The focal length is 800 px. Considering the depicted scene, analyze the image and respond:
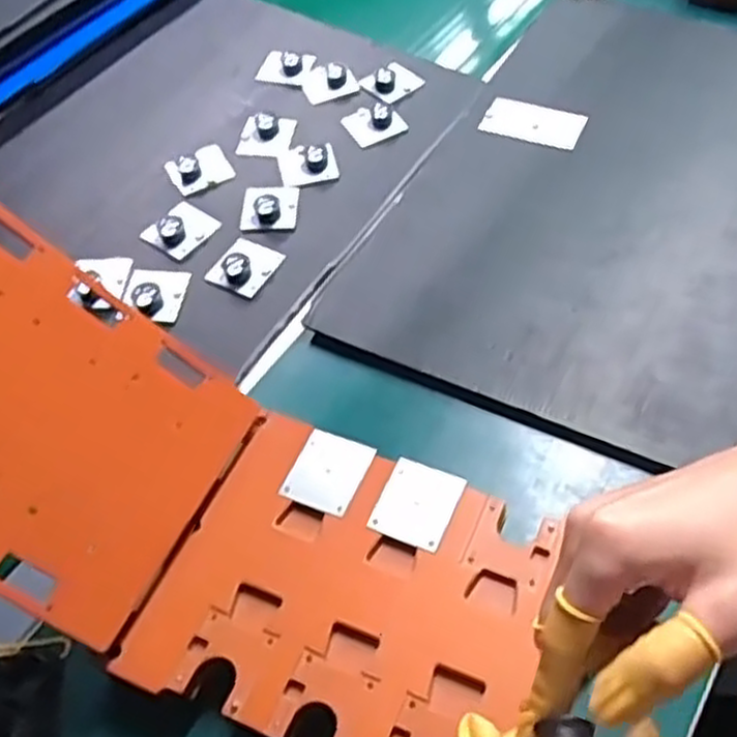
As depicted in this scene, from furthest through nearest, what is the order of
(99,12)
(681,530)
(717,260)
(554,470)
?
(99,12) > (717,260) > (554,470) > (681,530)

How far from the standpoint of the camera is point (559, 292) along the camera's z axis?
1.929 ft

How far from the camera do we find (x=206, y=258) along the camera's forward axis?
65.2 centimetres

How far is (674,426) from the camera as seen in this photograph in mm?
507

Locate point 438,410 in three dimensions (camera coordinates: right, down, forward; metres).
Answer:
(0.050, 0.028, 0.558)

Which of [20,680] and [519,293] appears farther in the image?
[519,293]

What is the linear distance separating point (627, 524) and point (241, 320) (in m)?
0.392

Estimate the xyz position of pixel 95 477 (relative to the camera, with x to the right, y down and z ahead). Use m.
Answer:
(-0.146, 0.057, 0.463)

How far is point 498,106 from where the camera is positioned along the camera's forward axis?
702 mm

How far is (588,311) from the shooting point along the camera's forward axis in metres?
0.569

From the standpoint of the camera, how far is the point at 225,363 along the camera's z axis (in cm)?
60.8

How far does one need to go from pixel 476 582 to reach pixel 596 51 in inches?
20.62

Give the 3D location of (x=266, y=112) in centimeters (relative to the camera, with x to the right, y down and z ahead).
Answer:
(-9.0, -23.3, 72.4)

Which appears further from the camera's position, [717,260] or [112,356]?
[717,260]

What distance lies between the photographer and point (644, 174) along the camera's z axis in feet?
2.071

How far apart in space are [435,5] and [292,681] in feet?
4.541

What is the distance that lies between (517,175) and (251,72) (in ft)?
0.923

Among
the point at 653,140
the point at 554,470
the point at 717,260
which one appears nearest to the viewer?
the point at 554,470

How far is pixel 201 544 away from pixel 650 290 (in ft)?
1.156

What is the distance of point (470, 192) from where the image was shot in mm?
667

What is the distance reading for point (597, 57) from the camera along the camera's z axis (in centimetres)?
71.8

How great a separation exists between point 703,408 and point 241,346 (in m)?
0.332
